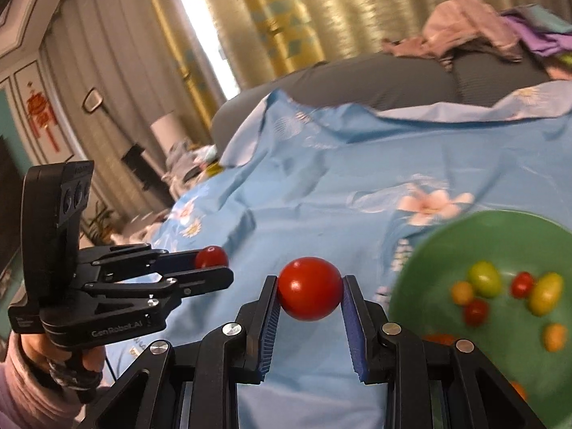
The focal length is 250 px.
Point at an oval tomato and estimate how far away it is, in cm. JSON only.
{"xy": [310, 284], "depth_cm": 11.0}
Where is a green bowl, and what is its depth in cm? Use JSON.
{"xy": [518, 241], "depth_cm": 18.0}
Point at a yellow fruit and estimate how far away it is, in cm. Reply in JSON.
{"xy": [463, 293], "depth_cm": 19.7}
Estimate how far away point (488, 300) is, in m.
0.19
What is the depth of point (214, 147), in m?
0.82
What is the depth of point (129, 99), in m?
1.14
